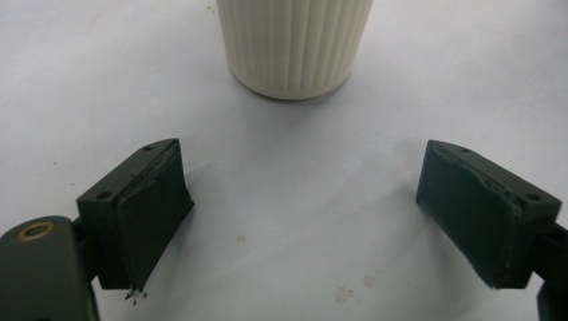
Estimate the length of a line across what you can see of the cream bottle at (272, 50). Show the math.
True size: about 5.1 cm
Endpoints: (225, 50), (357, 50)
Apparent size = 357 - 225 = 132 px
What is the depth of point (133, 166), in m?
0.072
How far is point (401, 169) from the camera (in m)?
0.108
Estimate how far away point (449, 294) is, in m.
0.090
